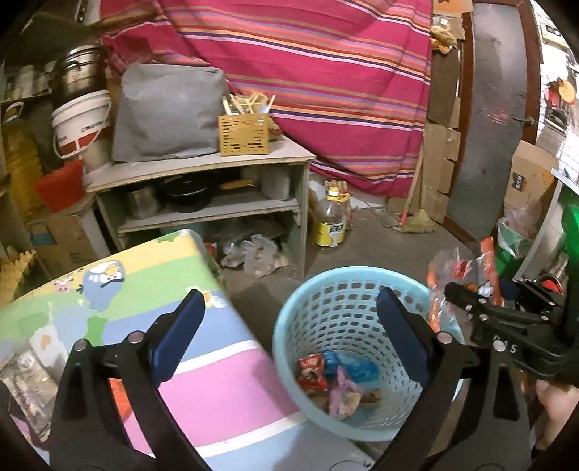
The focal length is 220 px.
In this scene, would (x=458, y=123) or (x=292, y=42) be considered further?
(x=458, y=123)

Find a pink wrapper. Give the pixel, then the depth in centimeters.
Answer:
[346, 397], 30.6 centimeters

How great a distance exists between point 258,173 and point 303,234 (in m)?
0.289

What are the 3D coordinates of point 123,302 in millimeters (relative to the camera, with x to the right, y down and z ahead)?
(-255, 111, 262)

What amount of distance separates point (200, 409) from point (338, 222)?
0.990 meters

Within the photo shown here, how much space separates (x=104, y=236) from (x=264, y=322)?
0.702m

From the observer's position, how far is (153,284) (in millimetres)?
299

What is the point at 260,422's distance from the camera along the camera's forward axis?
0.513 feet

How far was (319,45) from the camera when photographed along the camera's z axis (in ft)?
2.543

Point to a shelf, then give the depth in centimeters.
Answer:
(235, 204), 79.6 centimeters

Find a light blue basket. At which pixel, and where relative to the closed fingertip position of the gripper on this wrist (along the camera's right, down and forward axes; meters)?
(362,301), offset (0.121, 0.082, 0.214)

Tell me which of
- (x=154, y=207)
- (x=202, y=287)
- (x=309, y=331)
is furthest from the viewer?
(x=154, y=207)

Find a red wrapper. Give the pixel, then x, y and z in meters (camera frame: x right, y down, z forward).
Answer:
(311,373), at (0.040, 0.252, 0.336)

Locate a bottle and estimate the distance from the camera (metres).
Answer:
(331, 217), 1.059 metres

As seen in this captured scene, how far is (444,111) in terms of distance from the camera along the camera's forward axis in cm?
107.8

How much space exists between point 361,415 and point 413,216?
1361 mm

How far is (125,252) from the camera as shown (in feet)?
1.157

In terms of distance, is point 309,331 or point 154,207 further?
point 154,207

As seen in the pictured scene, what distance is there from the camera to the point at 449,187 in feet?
4.122

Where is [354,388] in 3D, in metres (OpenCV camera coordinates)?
(0.117, 0.284, 0.318)

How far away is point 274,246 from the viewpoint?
36.87 inches

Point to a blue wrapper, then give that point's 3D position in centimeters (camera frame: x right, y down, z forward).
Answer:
[351,366], at (12.4, 26.9, 37.3)

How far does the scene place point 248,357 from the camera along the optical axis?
22.0cm
